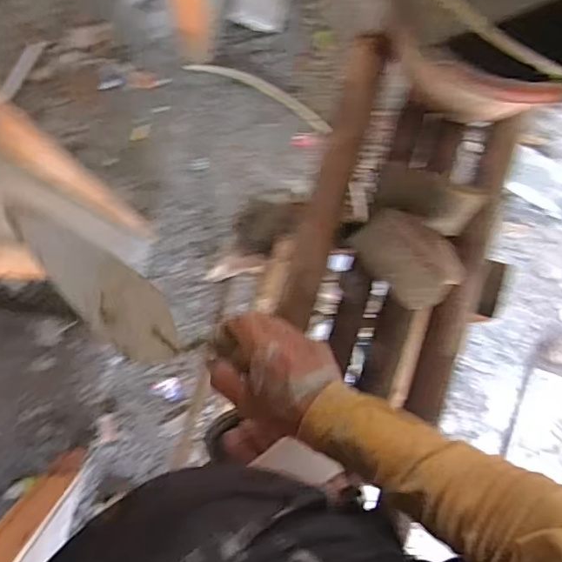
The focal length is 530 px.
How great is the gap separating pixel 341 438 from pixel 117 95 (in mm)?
2253

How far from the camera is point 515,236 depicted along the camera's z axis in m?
2.582

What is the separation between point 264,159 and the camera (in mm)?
2326

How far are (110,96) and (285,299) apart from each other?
77.03 inches

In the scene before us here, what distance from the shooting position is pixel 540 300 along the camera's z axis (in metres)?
2.443

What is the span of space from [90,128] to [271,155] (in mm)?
786

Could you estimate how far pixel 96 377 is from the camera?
7.493 ft

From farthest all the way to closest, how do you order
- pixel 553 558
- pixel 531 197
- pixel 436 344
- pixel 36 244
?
1. pixel 531 197
2. pixel 436 344
3. pixel 36 244
4. pixel 553 558

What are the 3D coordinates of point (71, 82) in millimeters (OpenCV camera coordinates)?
(-867, -829, 2303)

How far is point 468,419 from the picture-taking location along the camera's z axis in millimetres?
2372

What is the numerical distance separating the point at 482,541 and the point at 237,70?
221.2cm

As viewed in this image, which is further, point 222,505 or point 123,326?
point 123,326

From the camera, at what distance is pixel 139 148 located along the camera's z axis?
2.384 meters

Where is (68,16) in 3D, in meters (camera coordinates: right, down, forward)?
(-0.913, -1.143, 2.399)

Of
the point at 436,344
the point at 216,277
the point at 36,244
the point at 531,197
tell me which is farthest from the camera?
the point at 531,197

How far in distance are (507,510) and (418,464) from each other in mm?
65

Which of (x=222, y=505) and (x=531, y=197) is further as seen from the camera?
(x=531, y=197)

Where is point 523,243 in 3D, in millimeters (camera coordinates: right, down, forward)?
(1218, -187, 2552)

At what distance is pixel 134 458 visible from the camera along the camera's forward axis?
2254 millimetres

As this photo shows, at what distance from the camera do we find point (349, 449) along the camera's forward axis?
39.0 cm

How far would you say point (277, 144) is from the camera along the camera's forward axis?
7.511 ft

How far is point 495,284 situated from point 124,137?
2030 millimetres

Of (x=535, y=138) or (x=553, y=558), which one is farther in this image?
(x=535, y=138)
